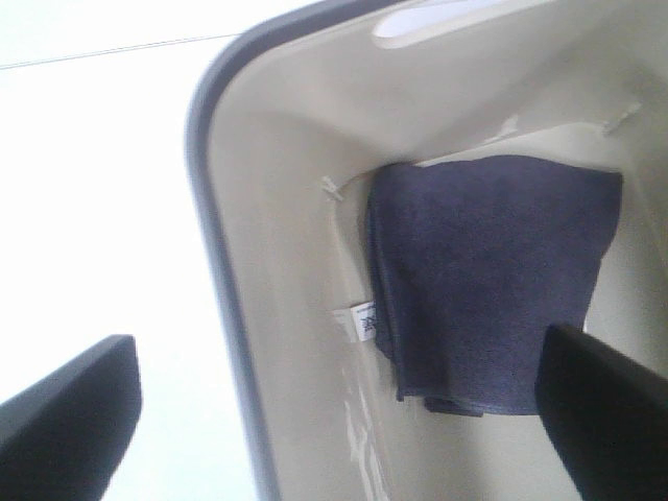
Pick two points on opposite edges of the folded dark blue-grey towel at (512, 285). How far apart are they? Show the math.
Real span ≈ 14.2 cm
Edges: (372, 285), (595, 285)
Span in the image = 595 − 372 = 223 px
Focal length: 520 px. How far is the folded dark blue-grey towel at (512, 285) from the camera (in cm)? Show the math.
Depth = focal length × real span ÷ span in the image = 520 × 14.2 ÷ 223 = 33.1 cm
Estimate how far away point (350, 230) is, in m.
0.370
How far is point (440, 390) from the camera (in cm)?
33.4
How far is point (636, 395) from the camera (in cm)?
8.7
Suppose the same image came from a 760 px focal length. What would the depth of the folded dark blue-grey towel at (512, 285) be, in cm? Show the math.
Depth = focal length × real span ÷ span in the image = 760 × 14.2 ÷ 223 = 48.4 cm
